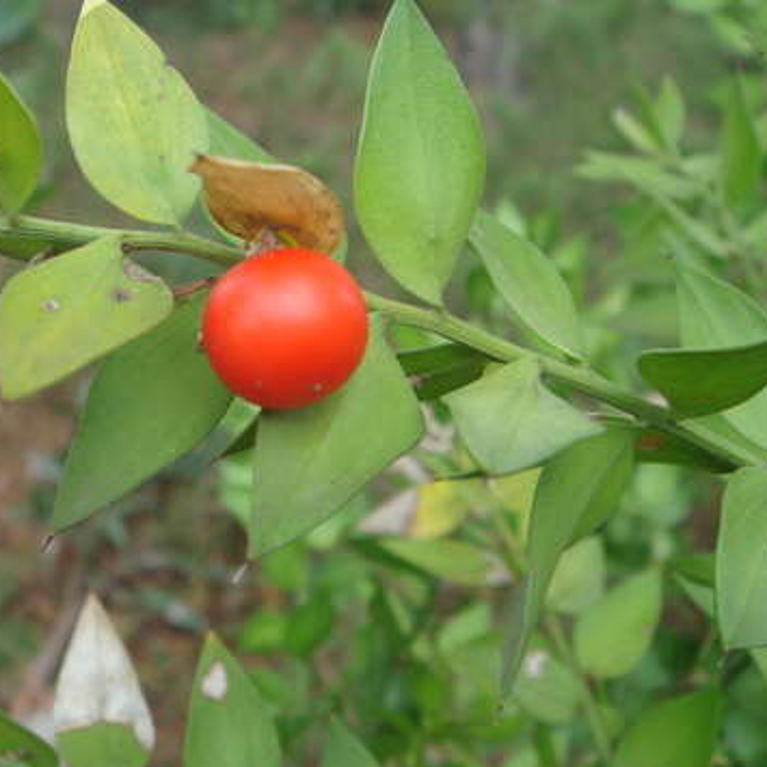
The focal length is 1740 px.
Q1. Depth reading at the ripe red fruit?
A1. 12.3 centimetres

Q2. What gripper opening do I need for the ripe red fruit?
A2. 1.2 centimetres

